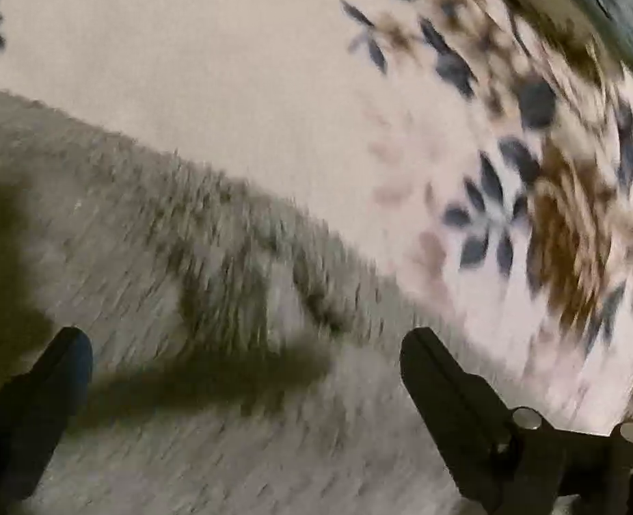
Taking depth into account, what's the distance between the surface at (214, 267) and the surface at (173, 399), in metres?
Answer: About 0.052 m.
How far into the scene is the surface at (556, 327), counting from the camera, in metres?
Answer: About 0.258 m.
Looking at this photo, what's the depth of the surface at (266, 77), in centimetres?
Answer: About 16.2 cm.
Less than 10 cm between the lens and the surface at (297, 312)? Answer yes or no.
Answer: No.
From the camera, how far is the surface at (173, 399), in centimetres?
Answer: About 13.9 cm.
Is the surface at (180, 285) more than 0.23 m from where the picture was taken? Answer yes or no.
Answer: No.
